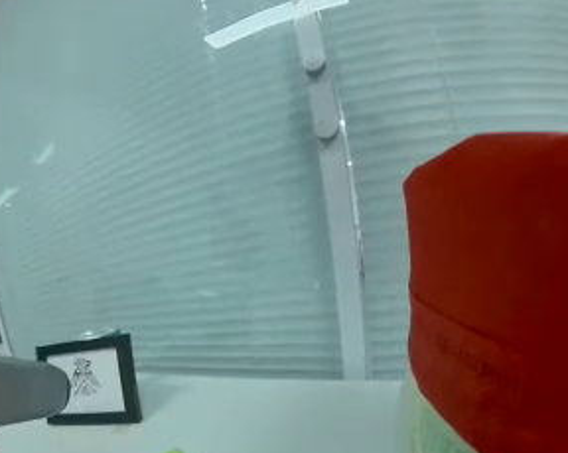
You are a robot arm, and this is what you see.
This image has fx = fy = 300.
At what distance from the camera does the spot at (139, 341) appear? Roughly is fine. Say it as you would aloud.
Twenty inches
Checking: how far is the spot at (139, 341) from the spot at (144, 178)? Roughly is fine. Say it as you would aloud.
Twelve inches
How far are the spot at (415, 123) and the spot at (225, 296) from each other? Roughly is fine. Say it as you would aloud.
Fourteen inches
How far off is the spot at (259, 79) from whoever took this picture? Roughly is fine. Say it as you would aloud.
Eighteen inches
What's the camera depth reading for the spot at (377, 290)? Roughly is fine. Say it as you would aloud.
Fifteen inches
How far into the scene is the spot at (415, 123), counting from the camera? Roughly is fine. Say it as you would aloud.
Fifteen inches
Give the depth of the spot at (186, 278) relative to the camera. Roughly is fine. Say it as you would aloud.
Nineteen inches
